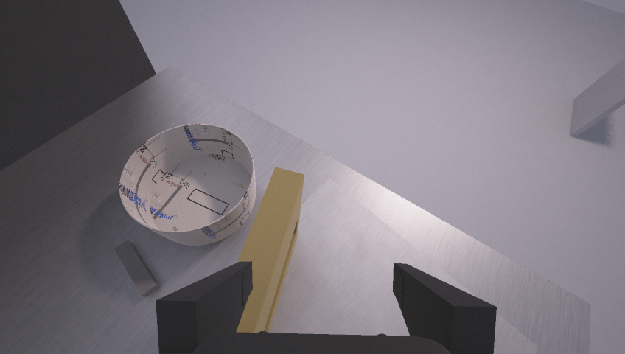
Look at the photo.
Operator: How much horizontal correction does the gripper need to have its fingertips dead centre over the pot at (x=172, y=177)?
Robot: 7.8 inches
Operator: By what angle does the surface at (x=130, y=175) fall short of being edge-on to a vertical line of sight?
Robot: 3 deg
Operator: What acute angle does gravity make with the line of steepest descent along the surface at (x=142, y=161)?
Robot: 3 deg
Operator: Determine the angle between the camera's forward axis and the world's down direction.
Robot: 31 deg
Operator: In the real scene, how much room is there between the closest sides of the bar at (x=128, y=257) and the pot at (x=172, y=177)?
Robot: 1.2 inches
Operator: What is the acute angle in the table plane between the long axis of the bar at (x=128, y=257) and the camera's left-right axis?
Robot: 46 deg
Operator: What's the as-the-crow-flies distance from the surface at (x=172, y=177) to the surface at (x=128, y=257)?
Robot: 4.6 inches
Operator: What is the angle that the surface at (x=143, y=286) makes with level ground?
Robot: 0 deg
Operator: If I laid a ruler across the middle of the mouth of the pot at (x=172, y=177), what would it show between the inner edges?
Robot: 5.9 inches
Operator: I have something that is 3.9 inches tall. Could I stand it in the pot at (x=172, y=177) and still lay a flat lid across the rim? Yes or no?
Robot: No
